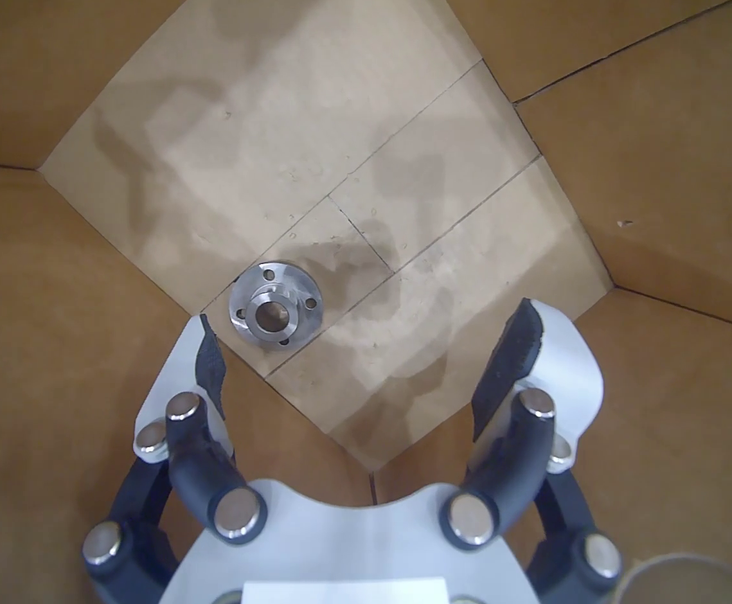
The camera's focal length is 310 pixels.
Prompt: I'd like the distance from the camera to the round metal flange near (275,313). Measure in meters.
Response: Roughly 0.190 m

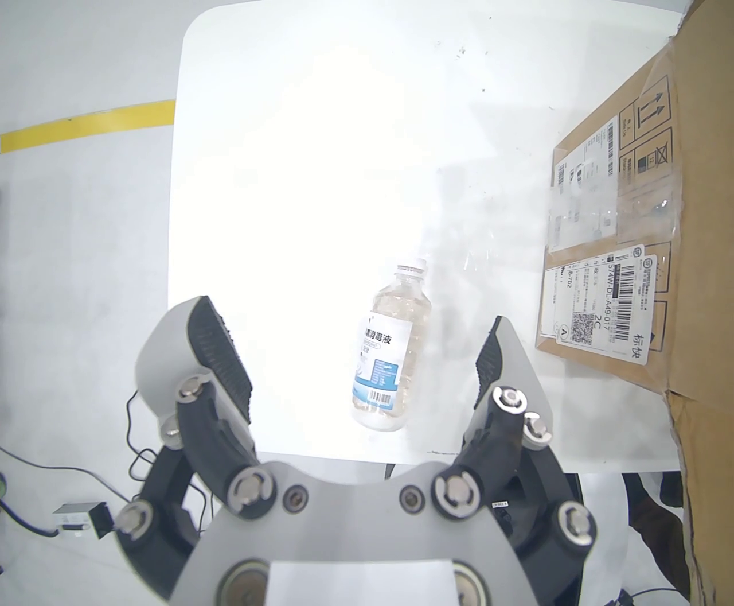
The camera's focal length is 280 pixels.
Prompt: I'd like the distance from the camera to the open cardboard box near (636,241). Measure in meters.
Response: Roughly 0.182 m

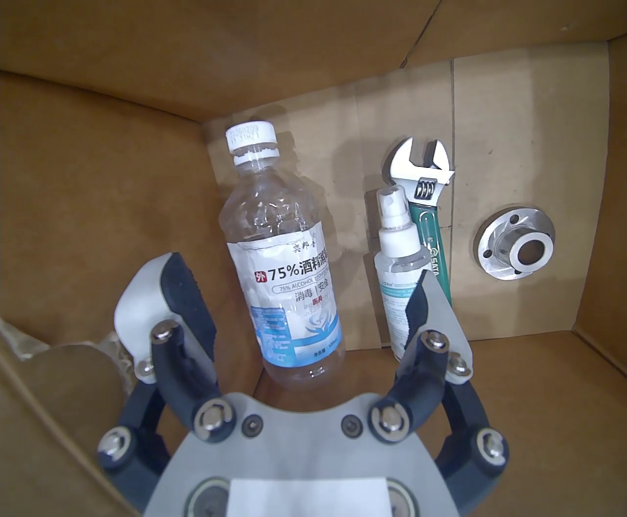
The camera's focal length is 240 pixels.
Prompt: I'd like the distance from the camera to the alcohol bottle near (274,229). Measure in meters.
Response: Roughly 0.136 m

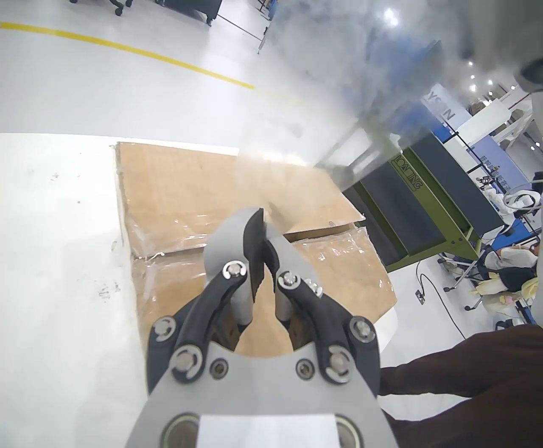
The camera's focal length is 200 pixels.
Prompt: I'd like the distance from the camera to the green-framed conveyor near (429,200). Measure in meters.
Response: Roughly 0.745 m

